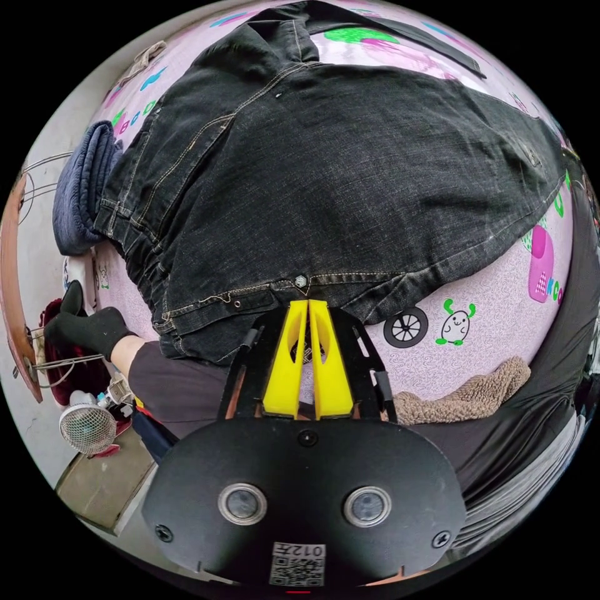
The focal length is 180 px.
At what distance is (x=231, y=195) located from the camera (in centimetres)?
12.5

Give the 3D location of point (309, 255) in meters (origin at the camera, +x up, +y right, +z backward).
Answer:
(0.040, 0.004, -0.140)

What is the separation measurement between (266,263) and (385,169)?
0.130 meters

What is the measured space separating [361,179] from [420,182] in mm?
54

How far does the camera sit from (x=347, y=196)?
0.121m

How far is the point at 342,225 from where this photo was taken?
0.129 m

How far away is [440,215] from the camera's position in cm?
11.1

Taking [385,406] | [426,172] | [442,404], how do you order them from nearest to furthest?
[385,406]
[426,172]
[442,404]

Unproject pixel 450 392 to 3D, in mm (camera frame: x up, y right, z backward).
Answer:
(-118, 199, -170)

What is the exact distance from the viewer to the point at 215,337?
0.167 meters

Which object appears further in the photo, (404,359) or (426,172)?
(404,359)

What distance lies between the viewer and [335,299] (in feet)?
0.477

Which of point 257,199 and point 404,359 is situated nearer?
point 257,199

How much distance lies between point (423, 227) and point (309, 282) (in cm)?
10.8

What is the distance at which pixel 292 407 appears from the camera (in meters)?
0.061

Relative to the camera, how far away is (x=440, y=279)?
0.120 m

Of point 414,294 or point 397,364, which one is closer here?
point 414,294

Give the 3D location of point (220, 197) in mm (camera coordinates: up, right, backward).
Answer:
(91, -71, -124)

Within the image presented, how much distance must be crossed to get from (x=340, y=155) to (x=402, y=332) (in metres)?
0.172

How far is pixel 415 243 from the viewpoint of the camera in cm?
12.1

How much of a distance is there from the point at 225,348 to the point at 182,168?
0.203 m

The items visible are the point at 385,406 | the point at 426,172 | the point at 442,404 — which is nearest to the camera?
the point at 385,406

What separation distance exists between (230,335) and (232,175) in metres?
0.152
